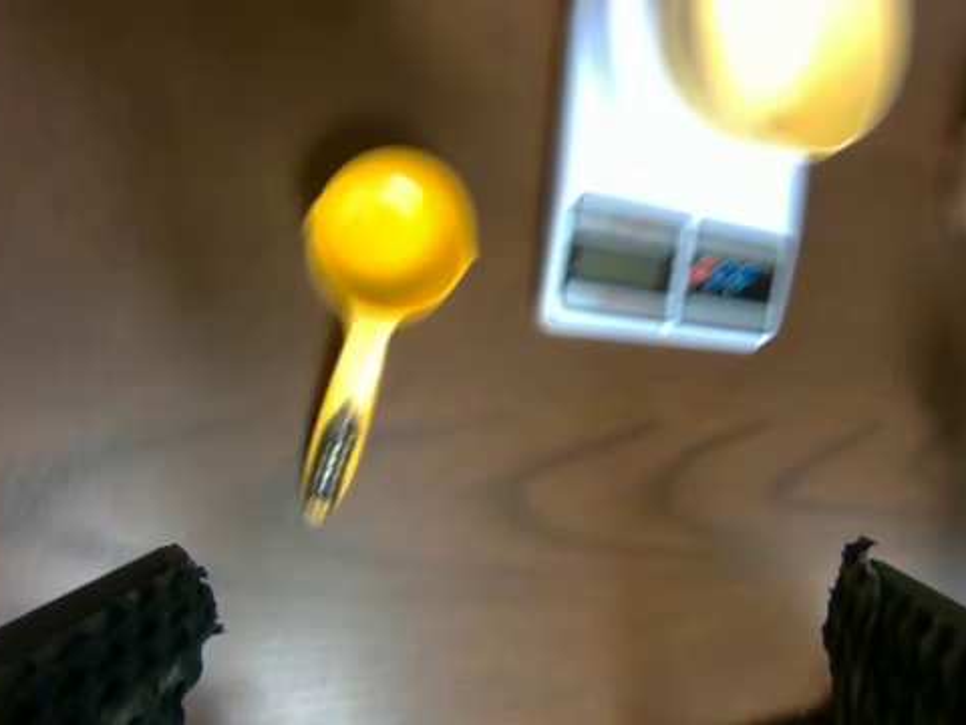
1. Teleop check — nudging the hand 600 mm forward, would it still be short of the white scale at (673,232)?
no
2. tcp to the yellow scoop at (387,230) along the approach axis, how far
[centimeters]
~20.3 cm
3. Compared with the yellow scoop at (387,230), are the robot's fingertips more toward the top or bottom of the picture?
bottom
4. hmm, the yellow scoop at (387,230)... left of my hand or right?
left
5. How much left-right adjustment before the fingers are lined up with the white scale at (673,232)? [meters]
0.077 m right
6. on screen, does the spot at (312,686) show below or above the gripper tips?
below
